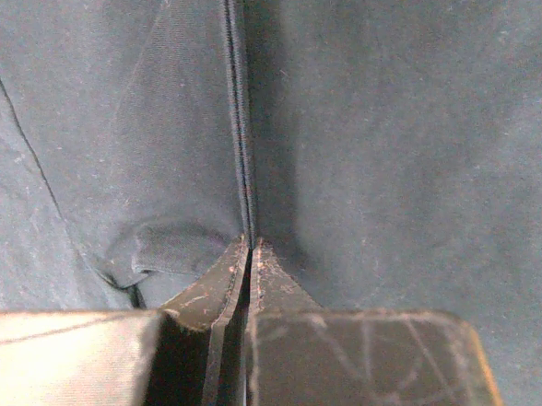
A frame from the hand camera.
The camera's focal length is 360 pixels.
pixel x=118, y=29 depth estimate	17.4 centimeters
distance from pixel x=118, y=29 to pixel x=355, y=149	12.8 centimeters
depth at pixel x=500, y=101	13.4 centimeters
